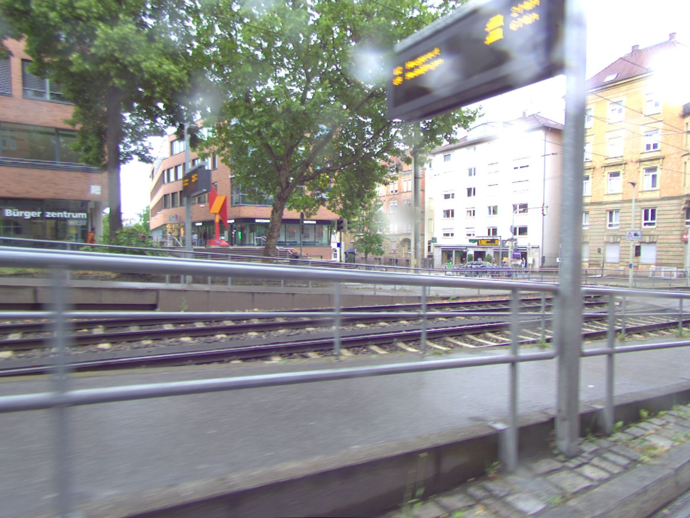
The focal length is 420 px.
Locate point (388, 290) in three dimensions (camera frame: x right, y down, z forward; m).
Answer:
(1.38, 0.99, 13.82)

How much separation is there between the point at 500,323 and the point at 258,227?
38.3 m

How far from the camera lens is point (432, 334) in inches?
346

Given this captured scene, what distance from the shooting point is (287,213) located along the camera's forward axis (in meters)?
45.1

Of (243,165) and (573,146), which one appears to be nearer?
(573,146)

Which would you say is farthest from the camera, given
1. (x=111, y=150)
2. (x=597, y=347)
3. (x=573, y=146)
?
(x=111, y=150)

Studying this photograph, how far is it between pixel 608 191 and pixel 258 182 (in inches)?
1572

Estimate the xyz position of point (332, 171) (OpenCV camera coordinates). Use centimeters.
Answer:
(-78, -506, 2563)

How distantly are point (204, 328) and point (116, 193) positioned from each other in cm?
1039

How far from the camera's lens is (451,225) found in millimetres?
65045

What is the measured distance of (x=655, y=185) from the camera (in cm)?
4365

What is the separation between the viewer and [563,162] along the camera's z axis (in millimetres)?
2867

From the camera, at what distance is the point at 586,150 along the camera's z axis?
9.25ft

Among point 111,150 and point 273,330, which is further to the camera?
point 111,150

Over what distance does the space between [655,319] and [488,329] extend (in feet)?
16.9

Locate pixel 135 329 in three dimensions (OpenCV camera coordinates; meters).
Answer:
(-3.67, 1.19, 7.24)

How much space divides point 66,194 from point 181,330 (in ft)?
66.6

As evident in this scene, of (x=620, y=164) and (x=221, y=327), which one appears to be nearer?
(x=221, y=327)

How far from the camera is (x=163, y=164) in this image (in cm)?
5619

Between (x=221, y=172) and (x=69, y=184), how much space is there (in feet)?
72.5

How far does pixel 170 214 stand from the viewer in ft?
173

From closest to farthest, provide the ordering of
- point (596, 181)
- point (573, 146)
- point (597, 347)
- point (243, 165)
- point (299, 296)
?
point (573, 146), point (597, 347), point (299, 296), point (243, 165), point (596, 181)

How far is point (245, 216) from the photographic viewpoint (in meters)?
44.3
